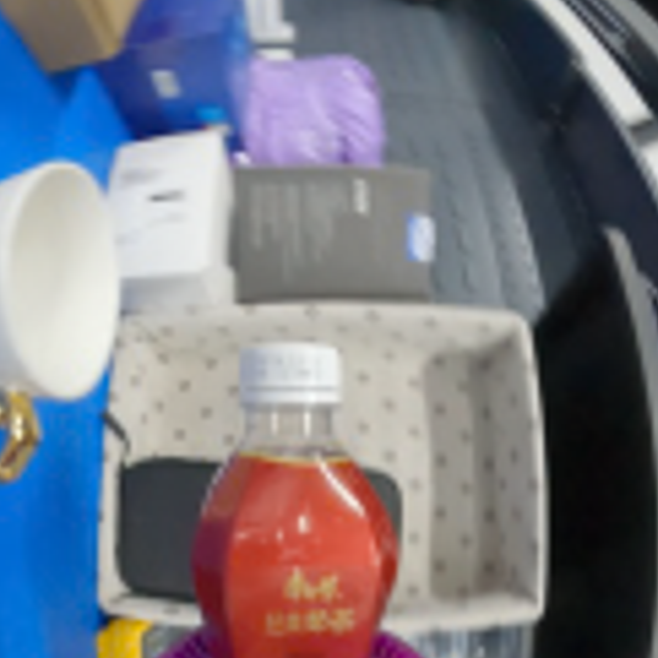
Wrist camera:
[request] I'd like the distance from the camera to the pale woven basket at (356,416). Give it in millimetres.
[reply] Roughly 427 millimetres.
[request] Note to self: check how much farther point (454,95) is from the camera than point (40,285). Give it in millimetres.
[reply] Something like 725 millimetres.
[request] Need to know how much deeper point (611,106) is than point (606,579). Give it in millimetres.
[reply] Roughly 299 millimetres farther from the camera.
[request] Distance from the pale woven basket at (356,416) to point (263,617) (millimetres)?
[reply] About 347 millimetres.
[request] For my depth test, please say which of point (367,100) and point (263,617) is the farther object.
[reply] Probably point (367,100).
